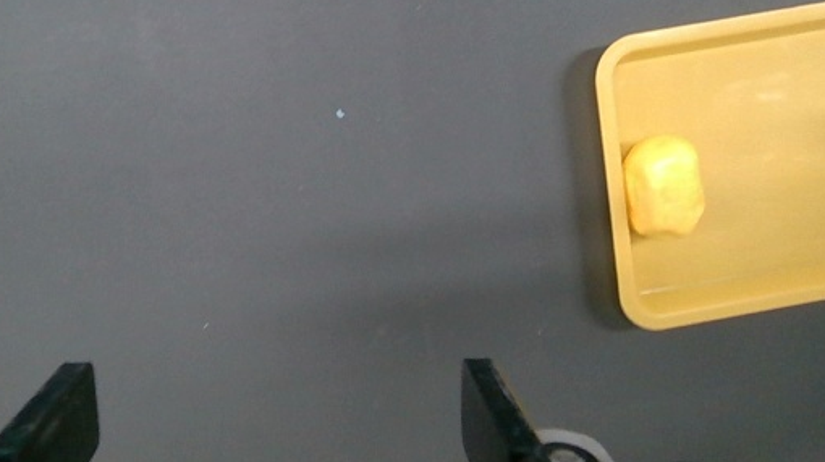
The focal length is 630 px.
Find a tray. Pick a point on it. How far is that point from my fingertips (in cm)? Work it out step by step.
Where the fingertips would meet: pixel (281, 401), depth ≈ 16.4 cm
Tray: pixel (741, 86), depth ≈ 55.9 cm
Forward = object depth - fingertip depth = 55.9 - 16.4 = 39.5 cm
Right of the fingertips ≈ 38.9 cm
Down from the fingertips ≈ -13.3 cm
Distance = sqrt(forward^2 + right^2 + down^2) = sqrt(39.5^2 + 38.9^2 + (-13.3)^2) = 57.0 cm
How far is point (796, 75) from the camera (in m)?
0.560
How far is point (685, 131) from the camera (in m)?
0.561
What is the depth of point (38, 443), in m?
0.119
